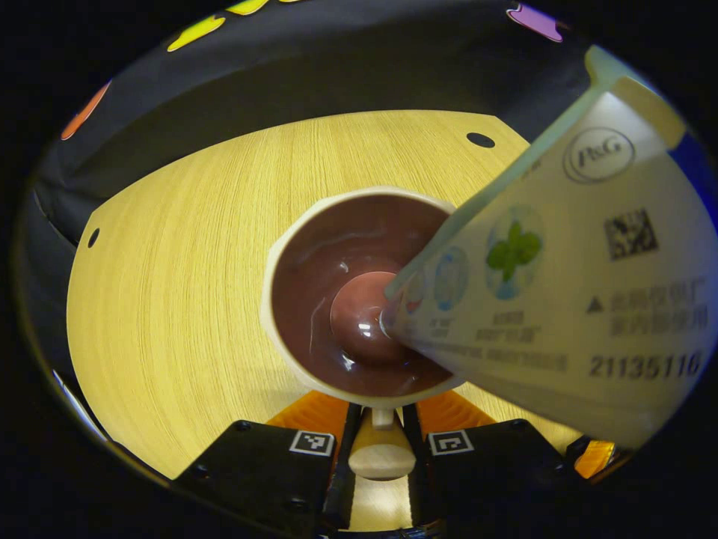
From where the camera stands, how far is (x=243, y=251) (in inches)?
11.94

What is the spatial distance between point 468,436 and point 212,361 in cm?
26.2

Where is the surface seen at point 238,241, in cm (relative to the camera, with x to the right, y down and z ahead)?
(-17.6, -4.6, 31.3)

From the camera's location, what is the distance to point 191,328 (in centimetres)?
23.9

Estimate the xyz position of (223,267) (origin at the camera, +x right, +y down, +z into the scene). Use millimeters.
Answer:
(-188, -4, 291)

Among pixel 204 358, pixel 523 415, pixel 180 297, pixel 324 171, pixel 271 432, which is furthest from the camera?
pixel 324 171

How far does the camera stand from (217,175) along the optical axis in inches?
13.55

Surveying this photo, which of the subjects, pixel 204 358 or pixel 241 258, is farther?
pixel 241 258

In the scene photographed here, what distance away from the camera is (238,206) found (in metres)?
0.33

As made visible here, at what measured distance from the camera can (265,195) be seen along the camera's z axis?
0.34m

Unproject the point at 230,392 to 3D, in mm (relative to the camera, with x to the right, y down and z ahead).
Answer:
(-140, 143, 193)

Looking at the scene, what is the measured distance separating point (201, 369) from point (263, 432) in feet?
0.69

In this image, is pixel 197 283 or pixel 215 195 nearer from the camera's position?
pixel 197 283

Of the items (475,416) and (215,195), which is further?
(215,195)

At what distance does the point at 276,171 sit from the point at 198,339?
0.30 meters

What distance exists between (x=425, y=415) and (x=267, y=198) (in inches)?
14.19

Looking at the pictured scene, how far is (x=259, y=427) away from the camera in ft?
0.23

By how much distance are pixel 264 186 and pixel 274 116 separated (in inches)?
5.45

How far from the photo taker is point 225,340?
0.752 ft

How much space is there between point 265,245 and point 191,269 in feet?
0.43

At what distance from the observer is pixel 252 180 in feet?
1.12

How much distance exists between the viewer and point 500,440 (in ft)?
0.17

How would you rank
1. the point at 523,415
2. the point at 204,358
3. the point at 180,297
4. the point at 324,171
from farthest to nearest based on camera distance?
the point at 324,171
the point at 180,297
the point at 204,358
the point at 523,415
